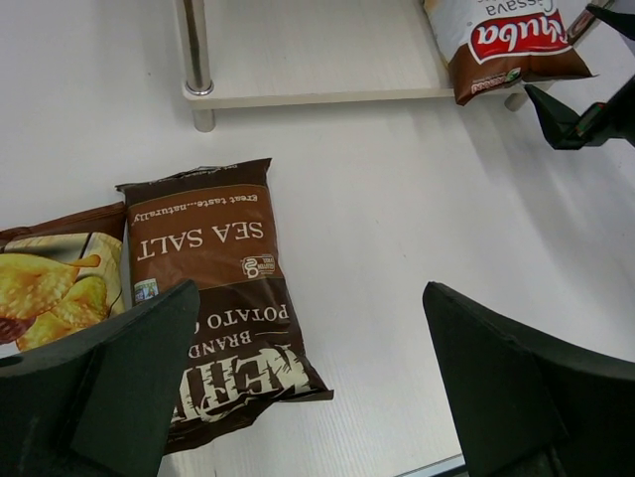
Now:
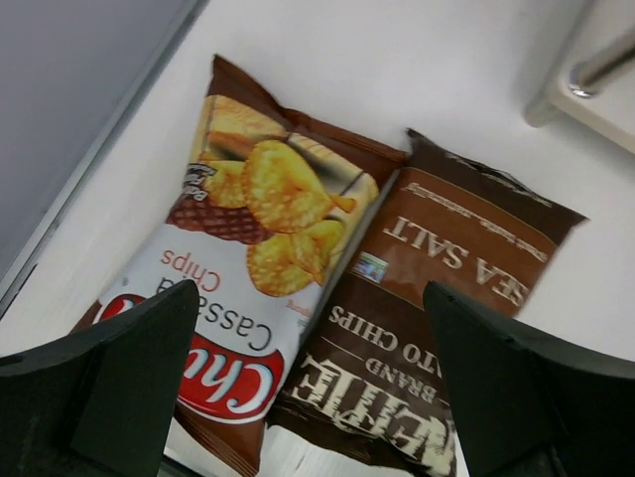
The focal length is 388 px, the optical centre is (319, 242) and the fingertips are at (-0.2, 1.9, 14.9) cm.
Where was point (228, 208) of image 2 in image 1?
out of view
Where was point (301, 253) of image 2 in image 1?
[72, 317]
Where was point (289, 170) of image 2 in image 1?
[19, 268]
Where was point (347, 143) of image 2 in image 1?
[69, 224]
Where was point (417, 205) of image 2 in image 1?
[148, 226]
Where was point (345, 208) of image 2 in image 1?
[91, 264]
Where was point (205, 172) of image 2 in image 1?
out of view
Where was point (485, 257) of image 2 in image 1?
[216, 223]
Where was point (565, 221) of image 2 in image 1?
[255, 168]
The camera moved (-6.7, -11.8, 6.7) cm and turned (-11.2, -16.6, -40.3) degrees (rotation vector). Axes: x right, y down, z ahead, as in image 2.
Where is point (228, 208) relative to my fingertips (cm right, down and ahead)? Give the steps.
Match in image 1: out of view, so can't triangulate
Depth by eye ≈ 26.4 cm
Right of the camera = (x − centre x) × depth ÷ focal length = (228 − 319) × 26.4 ÷ 388 = -6.2 cm
Down from the camera = (y − centre y) × depth ÷ focal length = (208 − 242) × 26.4 ÷ 388 = -2.3 cm
From the fingertips = (right, down, depth) − fingertips = (-6.2, -2.3, 26.4) − (-0.2, 1.9, 14.9) = (-6.0, -4.2, 11.5) cm
Between the fingers? no
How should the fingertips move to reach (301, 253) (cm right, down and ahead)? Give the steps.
Match in image 1: (72, 317)
Lens distortion: small
Without the rotation = (72, 317) rotated by (11.2, 16.6, 40.3) degrees = (231, 119)
Shift in y = 119 − 253 = -134 px
Pixels from centre = 119 − 242 = -123 px
Depth = (focal length × move down − pixels from centre × move ahead) ÷ shift = (388 × (-11.8) − (-123) × 6.7) ÷ (-134) = (-4578.4 − (-824.1)) ÷ (-134) = -3754.3 ÷ (-134) = 28.0 cm
Right of the camera = (x − centre x) × depth ÷ focal length = (301 − 319) × 28.0 ÷ 388 = -1.3 cm
Down from the camera = (y − centre y) × depth ÷ focal length = (253 − 242) × 28.0 ÷ 388 = 0.8 cm
From the fingertips = (right, down, depth) − fingertips = (-1.3, 0.8, 28.0) − (-0.2, 1.9, 14.9) = (-1.1, -1.1, 13.1) cm
Between the fingers? no
